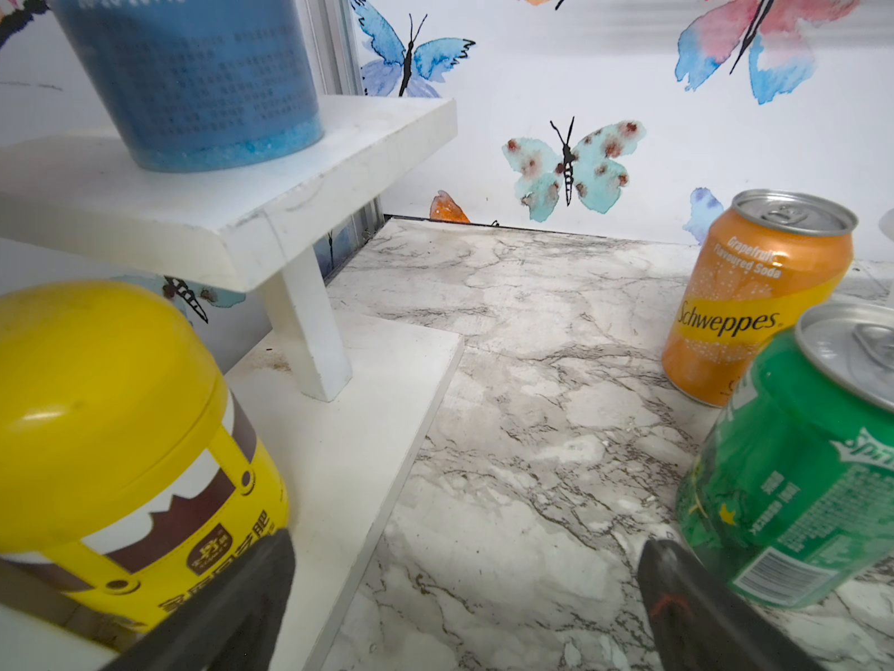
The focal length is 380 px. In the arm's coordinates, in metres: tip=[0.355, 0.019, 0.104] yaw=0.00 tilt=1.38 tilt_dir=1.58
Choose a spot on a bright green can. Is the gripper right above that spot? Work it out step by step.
Bright green can: at (847, 450)
Going straight down, the gripper lands at: (467, 670)
Gap right in the image ≈ 0.112 m
Gap up in the image ≈ 0.025 m
Image right, in the arm's axes = (cos(yaw), sin(yaw)) = (cos(0.00), sin(0.00)) = (1.000, 0.000)
Image up, in the arm's axes = (-sin(yaw), cos(yaw)) = (0.000, 1.000)
Move = gap right × image right + gap up × image up = 0.112 × (1.000, 0.000) + 0.025 × (0.000, 1.000) = (0.112, 0.025) m
Goal = tip + move = (0.355, 0.019) + (0.112, 0.025) = (0.467, 0.044) m
Distance to move = √(0.112² + 0.025²) = 0.115 m
Lined up (within 0.02 m)? 0.115 ≥ 0.02, so no
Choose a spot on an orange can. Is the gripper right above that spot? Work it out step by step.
Orange can: at (776, 255)
Going straight down, the gripper lands at: (467, 670)
Gap right in the image ≈ 0.153 m
Gap up in the image ≈ 0.125 m
Image right, in the arm's axes = (cos(yaw), sin(yaw)) = (cos(0.00), sin(0.00)) = (1.000, 0.000)
Image up, in the arm's axes = (-sin(yaw), cos(yaw)) = (0.000, 1.000)
Move = gap right × image right + gap up × image up = 0.153 × (1.000, 0.000) + 0.125 × (0.000, 1.000) = (0.153, 0.125) m
Goal = tip + move = (0.355, 0.019) + (0.153, 0.125) = (0.508, 0.144) m
Distance to move = √(0.153² + 0.125²) = 0.198 m
Lined up (within 0.02 m)? 0.198 ≥ 0.02, so no
